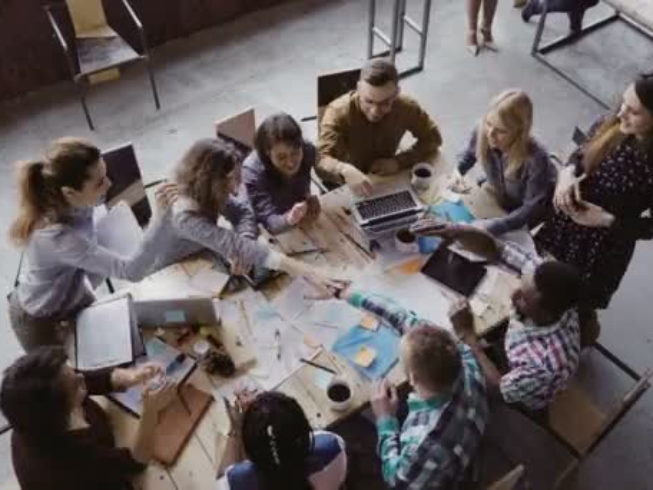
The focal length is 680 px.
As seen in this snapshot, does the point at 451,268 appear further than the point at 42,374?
Yes

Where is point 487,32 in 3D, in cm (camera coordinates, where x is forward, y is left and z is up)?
(516, -123, 162)

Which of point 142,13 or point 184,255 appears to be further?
point 142,13

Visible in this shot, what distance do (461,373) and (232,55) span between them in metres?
3.56

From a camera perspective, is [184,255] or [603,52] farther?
[603,52]

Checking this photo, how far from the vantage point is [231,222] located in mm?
2937

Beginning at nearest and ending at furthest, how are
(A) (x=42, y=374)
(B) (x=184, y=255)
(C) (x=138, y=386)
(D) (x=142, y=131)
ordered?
(A) (x=42, y=374) → (C) (x=138, y=386) → (B) (x=184, y=255) → (D) (x=142, y=131)

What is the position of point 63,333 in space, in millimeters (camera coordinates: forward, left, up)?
(2611, 990, -332)

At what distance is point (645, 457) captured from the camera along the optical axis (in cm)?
313

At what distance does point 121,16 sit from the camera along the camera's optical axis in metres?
4.75

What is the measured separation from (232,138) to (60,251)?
1140 millimetres

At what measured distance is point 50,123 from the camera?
4552 millimetres

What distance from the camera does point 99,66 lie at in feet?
14.0

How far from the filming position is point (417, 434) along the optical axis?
2196 mm

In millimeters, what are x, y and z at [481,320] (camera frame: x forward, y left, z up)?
(2577, -590, -286)

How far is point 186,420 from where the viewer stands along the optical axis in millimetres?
2284

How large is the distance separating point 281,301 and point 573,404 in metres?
1.22

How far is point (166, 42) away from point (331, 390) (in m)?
3.64

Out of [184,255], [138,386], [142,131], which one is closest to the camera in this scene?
[138,386]

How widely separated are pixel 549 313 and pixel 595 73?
3310 millimetres

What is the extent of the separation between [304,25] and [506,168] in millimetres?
2907

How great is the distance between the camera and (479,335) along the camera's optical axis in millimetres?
2554

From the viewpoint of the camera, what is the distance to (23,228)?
2529mm
